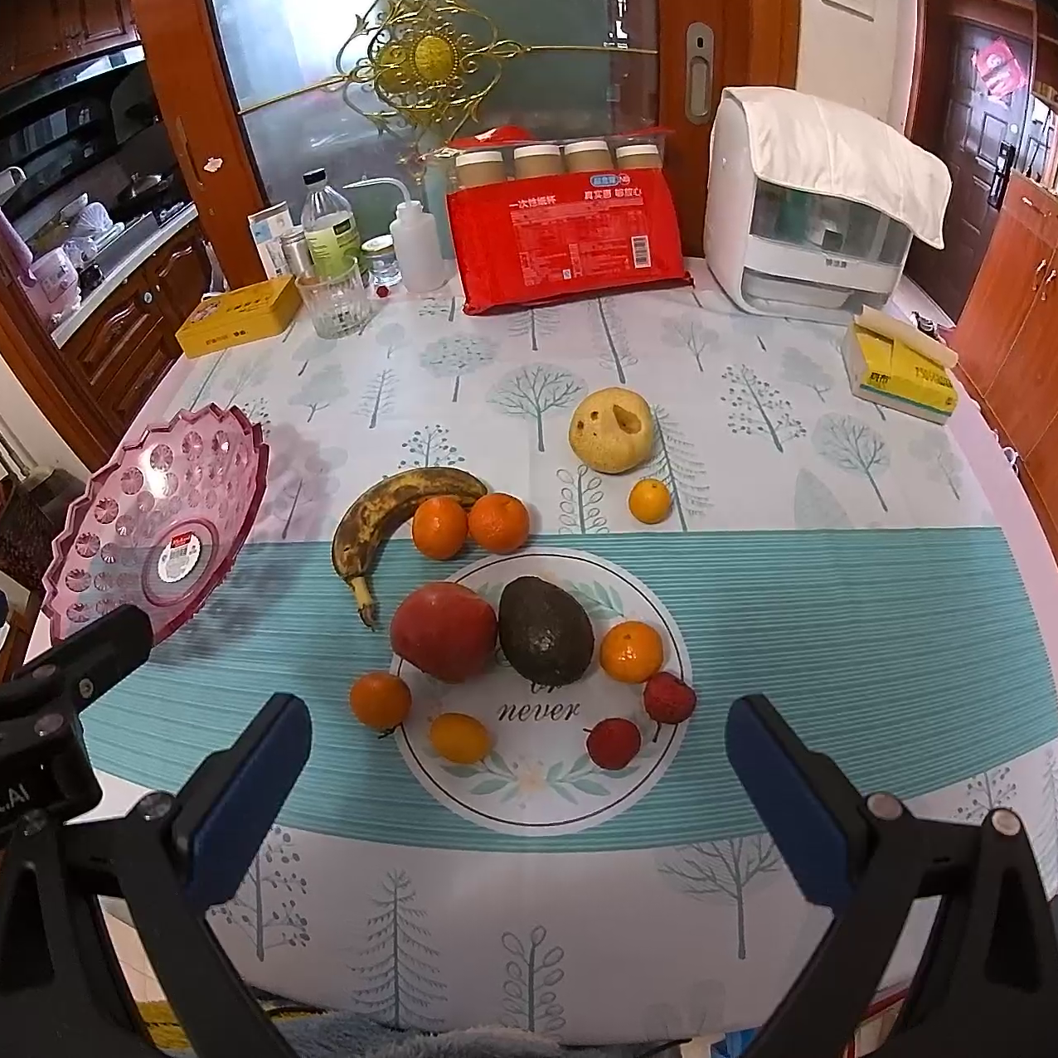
Query: check: width of the orange at (629,652) < 2.8 centimetres? Answer yes or no.
Result: No.
Query: Which object lies further away from the lens, the white appliance at (817,206) or the orange at (629,652)? Reply in plain English.
Result: The white appliance, by depth.
